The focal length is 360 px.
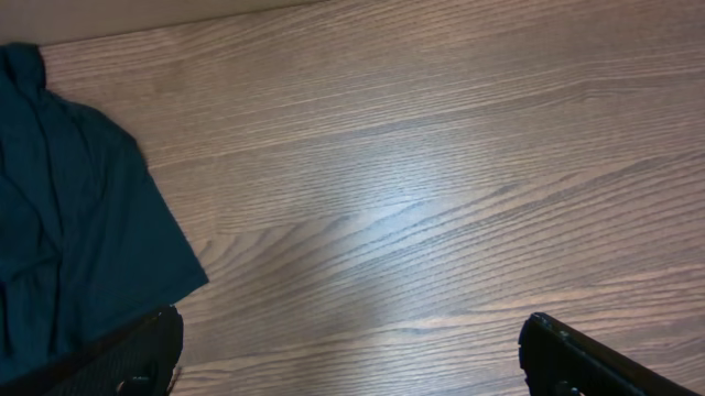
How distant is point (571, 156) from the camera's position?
397mm

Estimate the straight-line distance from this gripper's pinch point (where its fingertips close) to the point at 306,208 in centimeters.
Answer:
29.4

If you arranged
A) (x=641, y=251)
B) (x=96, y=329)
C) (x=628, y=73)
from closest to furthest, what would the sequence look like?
(x=96, y=329) < (x=641, y=251) < (x=628, y=73)

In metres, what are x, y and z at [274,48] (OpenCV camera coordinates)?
(-0.091, -0.173, 0.411)

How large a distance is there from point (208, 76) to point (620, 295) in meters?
0.509

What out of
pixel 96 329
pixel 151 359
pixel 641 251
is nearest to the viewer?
pixel 151 359

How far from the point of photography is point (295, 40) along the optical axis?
0.413 metres

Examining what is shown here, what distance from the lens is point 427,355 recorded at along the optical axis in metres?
0.363

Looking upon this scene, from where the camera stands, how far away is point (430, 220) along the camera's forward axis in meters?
0.384

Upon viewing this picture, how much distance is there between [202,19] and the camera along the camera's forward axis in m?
0.413

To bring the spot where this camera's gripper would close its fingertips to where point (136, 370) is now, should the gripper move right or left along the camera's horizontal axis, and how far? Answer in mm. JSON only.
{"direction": "left", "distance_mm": 46}

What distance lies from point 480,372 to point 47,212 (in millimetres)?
476

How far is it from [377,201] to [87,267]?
30.6cm

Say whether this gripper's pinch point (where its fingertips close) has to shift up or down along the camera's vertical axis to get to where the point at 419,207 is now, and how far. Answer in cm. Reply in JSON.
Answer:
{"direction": "up", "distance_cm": 2.5}

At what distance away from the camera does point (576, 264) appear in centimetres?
38.0

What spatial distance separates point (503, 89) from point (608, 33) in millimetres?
150

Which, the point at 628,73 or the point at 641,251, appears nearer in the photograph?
the point at 641,251

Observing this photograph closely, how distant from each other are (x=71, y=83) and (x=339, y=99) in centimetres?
30.5

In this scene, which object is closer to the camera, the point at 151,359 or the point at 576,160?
the point at 151,359

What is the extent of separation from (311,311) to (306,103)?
22.6 cm

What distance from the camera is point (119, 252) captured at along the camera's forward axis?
1.206 feet

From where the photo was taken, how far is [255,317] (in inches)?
14.41

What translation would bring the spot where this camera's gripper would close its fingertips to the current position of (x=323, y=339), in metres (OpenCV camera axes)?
(-0.030, 0.110, 0.269)

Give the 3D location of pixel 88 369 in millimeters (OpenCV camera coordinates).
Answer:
(-47, 30, 63)

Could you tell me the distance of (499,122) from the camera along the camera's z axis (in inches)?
15.81

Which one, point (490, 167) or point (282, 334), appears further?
point (490, 167)

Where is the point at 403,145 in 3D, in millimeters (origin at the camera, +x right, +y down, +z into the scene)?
(55, -59, 396)
